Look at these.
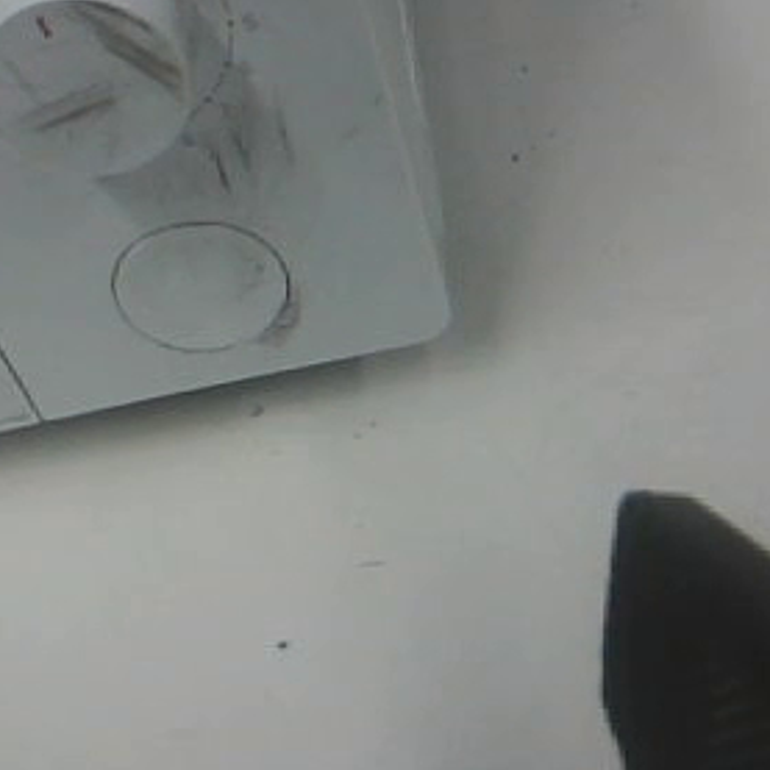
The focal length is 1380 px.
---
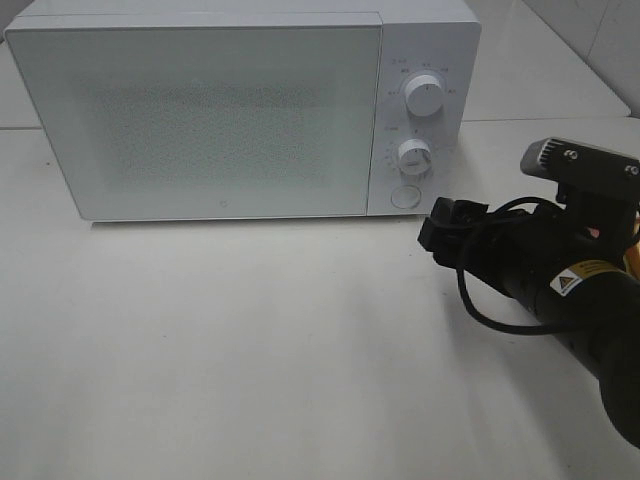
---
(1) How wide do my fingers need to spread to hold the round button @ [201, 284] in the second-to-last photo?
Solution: 1.4 in.
